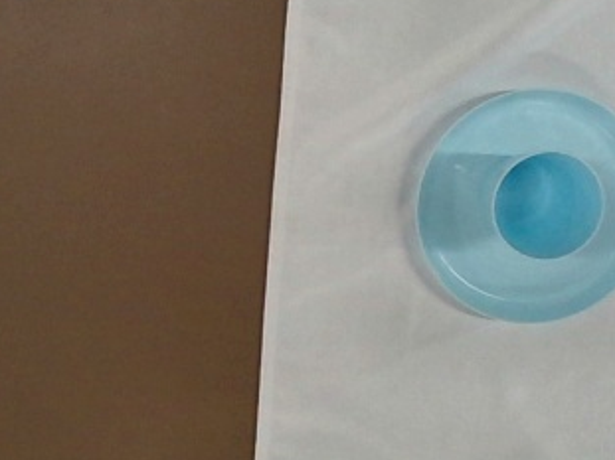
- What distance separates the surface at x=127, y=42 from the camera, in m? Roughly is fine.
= 0.59
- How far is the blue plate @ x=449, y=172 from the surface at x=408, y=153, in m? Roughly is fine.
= 0.04
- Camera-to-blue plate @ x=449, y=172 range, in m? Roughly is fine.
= 0.61
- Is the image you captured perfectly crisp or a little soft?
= A little soft
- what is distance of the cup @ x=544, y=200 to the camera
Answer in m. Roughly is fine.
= 0.60
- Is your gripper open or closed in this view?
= Can't tell; no gripper is visible
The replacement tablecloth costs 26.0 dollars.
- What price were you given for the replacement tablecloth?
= The replacement tablecloth costs 26.0 dollars.
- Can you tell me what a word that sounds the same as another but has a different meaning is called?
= A homophone
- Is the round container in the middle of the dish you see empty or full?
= Empty
